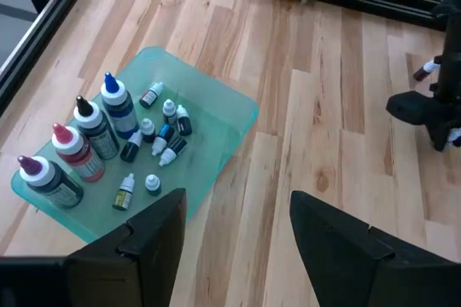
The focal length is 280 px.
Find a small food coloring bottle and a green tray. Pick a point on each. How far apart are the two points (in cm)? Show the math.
Small food coloring bottle: pixel (75, 152), depth ≈ 29.2 cm
Green tray: pixel (223, 111), depth ≈ 43.4 cm
Difference across the image ≈ 17.2 cm
Depth difference = 43.4 - 29.2 = 14.2 cm
Straight-line distance = √(difference across the image² + depth difference²) = √(17.2² + 14.2²) = 22.3 cm
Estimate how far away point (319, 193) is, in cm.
39.9
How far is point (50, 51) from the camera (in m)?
0.450
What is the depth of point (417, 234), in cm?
38.8
